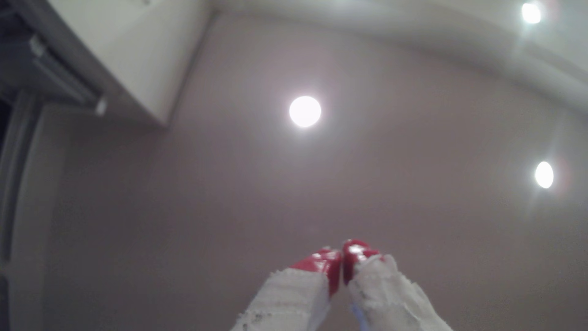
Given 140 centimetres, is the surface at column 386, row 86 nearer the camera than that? Yes
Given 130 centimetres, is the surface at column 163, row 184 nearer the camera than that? Yes
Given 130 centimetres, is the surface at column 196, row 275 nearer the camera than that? Yes
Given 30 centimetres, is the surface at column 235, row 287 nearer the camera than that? No
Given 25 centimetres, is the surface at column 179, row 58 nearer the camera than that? No
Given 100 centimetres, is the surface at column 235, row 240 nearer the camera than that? Yes
